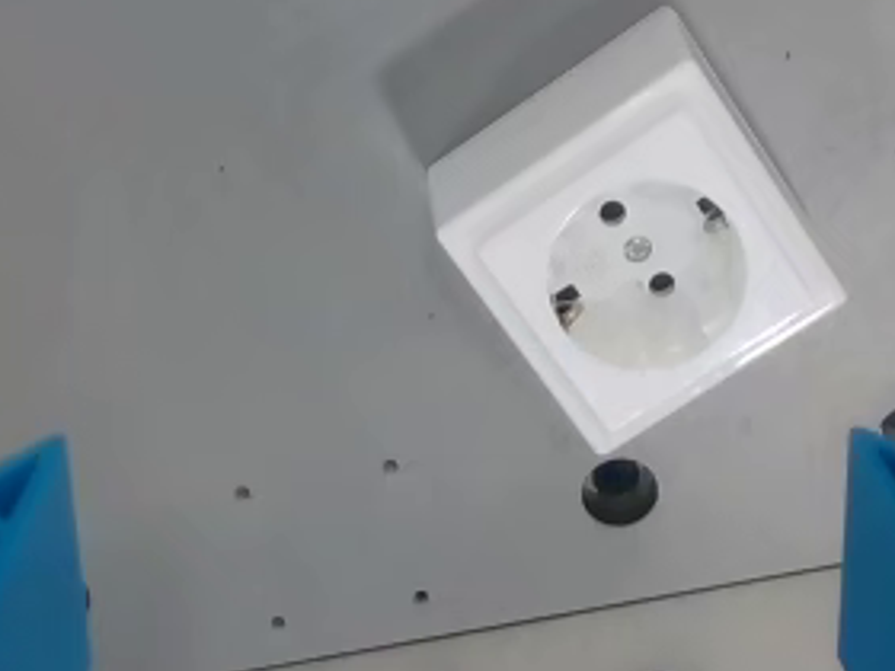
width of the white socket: 0.061m
